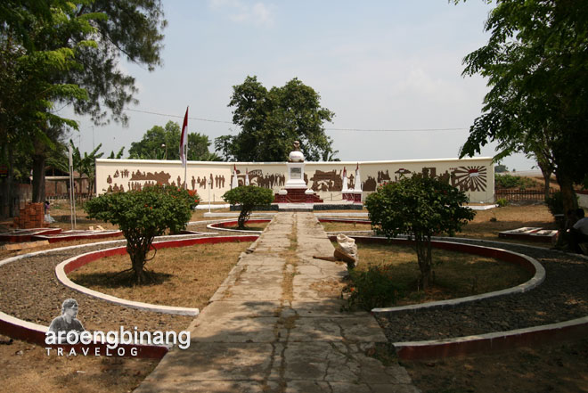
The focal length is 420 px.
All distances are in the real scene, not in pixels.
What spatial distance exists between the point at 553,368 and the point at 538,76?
502 cm

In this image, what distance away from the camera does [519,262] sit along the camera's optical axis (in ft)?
25.4

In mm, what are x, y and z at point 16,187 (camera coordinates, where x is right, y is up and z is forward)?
(-13464, 432, 20312)

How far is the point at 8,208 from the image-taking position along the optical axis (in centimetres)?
1922

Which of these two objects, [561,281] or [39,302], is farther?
[561,281]

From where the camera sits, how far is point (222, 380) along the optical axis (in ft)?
9.44

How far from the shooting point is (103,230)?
1288 centimetres

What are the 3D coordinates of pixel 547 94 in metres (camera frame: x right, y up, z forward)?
(4.32, 1.73, 7.14)

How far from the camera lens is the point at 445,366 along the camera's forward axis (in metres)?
3.33

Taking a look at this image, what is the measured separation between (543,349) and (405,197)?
8.37 feet

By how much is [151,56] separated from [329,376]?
19381mm

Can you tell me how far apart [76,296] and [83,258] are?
315cm

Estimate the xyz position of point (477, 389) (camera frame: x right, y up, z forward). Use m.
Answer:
(1.31, -1.37, 2.98)

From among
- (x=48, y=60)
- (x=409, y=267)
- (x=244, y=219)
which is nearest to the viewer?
(x=409, y=267)

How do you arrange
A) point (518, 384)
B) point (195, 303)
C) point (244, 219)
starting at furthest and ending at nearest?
point (244, 219), point (195, 303), point (518, 384)

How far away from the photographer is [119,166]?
2412cm

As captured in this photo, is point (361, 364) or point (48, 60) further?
point (48, 60)

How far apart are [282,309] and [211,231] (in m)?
9.35

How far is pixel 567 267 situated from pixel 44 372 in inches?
293

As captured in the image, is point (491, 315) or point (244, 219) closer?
point (491, 315)

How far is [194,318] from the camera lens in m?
4.27

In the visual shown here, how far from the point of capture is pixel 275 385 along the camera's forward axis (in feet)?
9.18

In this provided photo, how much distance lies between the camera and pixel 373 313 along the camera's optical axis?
14.4 ft
